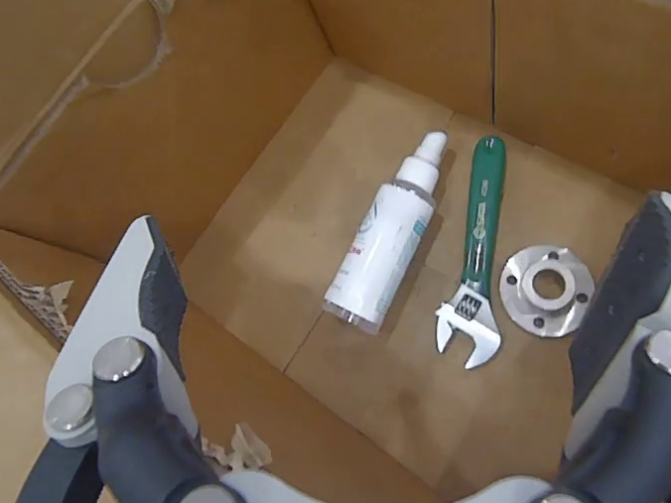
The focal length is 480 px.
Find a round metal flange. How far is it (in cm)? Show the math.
Pixel: (546, 288)
Edge pixels: (529, 333), (558, 245)
Size in the image = √((558 - 529)² + (333 - 245)²) = 93 px
Actual size ≈ 5.7 cm
Depth = focal length × actual size / size in the image = 480 × 5.7 / 93 = 29.4 cm
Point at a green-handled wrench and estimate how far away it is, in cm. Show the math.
Pixel: (474, 261)
Edge pixels: (467, 368), (472, 156)
Size in the image = √((472 - 467)² + (368 - 156)²) = 212 px
Actual size ≈ 13.9 cm
Depth = focal length × actual size / size in the image = 480 × 13.9 / 212 = 31.5 cm
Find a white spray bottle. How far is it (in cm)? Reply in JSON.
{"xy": [384, 253], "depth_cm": 28.7}
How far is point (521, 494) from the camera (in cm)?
6.1
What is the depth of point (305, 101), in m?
0.380
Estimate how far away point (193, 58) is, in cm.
27.8
